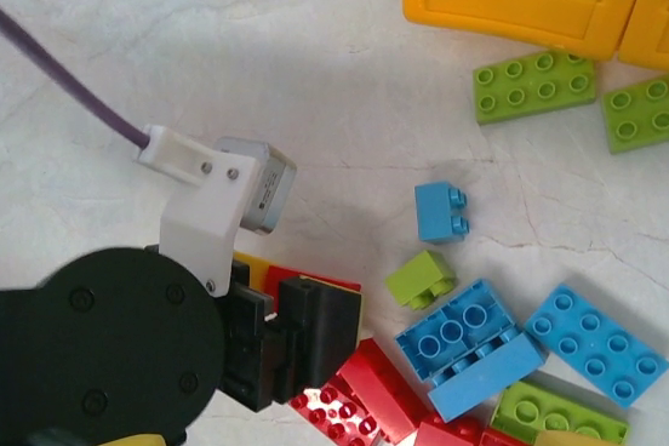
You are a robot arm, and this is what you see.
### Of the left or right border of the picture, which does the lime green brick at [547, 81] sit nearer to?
Right.

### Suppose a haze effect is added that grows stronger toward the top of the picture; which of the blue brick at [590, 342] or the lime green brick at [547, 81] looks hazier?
The lime green brick.

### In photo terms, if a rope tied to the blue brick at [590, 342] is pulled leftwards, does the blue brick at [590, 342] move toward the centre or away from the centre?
Toward the centre.

